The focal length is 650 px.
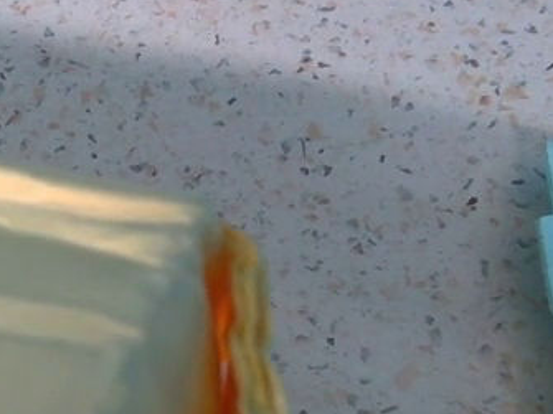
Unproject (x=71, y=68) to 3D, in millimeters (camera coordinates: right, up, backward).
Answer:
(-50, 34, -155)

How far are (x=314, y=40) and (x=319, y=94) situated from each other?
0.048 ft

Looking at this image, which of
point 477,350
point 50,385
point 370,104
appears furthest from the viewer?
point 370,104

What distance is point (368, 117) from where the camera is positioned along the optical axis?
0.493ft

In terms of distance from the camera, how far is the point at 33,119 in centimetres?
14.9

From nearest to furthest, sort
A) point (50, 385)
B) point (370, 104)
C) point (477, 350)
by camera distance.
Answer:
point (50, 385) < point (477, 350) < point (370, 104)

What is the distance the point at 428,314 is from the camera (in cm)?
13.3

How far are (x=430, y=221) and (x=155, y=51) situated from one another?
0.075 m

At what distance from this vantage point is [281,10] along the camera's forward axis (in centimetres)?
16.1

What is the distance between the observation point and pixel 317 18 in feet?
0.526

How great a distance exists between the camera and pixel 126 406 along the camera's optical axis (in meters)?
0.109

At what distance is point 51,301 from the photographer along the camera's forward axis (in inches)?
4.73

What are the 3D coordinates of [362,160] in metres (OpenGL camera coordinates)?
(0.018, 0.010, -0.146)

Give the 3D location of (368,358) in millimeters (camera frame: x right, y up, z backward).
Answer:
(18, -30, -130)

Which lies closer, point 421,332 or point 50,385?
point 50,385

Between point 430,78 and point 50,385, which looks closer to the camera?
point 50,385

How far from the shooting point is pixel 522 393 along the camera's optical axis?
0.128 metres

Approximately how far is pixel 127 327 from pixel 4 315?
0.080 ft

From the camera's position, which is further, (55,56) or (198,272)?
(55,56)

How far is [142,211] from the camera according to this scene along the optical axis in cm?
13.3

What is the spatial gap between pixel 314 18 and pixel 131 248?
7.2 cm

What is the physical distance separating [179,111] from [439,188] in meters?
0.060

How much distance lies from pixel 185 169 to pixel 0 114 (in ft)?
0.157
